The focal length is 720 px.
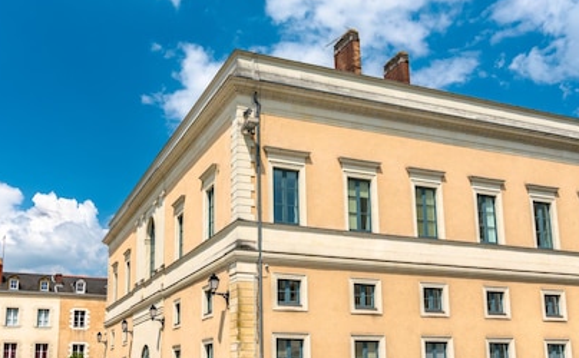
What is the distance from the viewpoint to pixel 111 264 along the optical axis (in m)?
44.5

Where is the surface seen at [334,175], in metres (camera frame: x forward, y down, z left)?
(23.38, -0.12, -1.46)

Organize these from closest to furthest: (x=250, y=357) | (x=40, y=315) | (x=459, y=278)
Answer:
1. (x=250, y=357)
2. (x=459, y=278)
3. (x=40, y=315)

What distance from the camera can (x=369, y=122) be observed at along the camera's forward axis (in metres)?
24.4

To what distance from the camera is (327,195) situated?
909 inches

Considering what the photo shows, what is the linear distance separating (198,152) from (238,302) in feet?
24.1

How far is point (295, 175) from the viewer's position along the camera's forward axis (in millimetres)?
22953

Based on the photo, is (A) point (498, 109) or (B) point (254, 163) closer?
(B) point (254, 163)

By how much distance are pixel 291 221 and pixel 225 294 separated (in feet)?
10.0

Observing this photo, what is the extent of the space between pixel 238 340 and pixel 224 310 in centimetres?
153

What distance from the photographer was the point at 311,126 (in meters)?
23.4

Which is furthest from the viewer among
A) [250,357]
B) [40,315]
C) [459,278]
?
[40,315]

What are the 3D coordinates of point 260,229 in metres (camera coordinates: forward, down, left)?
(21.52, 1.53, 0.89)

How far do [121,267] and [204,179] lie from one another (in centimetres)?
1753

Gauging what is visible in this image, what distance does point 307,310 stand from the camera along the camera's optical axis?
2165cm

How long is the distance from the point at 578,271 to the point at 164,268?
1611 centimetres

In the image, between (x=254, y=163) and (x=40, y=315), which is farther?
(x=40, y=315)

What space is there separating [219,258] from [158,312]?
8096 mm

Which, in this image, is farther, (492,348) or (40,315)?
(40,315)

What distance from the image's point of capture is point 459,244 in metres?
25.0

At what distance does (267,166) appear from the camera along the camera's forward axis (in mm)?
22369

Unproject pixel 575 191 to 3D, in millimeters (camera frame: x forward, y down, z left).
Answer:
(28355, 468, -11028)

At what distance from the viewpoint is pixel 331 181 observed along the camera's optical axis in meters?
23.3
